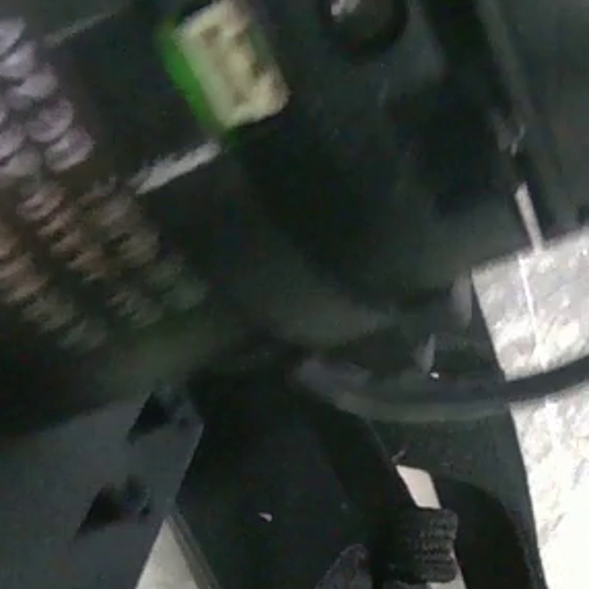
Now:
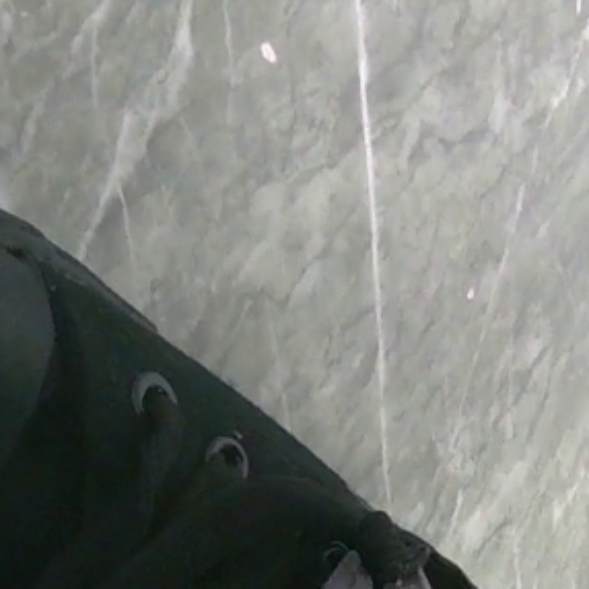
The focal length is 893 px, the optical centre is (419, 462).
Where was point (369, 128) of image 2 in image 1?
out of view
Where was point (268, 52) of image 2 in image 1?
out of view
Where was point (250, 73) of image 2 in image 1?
out of view
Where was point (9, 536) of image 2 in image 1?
moved
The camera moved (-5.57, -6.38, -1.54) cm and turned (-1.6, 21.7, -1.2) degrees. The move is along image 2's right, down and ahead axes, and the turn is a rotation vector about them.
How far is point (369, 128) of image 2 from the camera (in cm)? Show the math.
Same point in image 1: out of view, so can't triangulate
Estimated depth: about 23.3 cm
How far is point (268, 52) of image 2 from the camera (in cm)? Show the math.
Same point in image 1: out of view, so can't triangulate
Estimated depth: about 19.9 cm
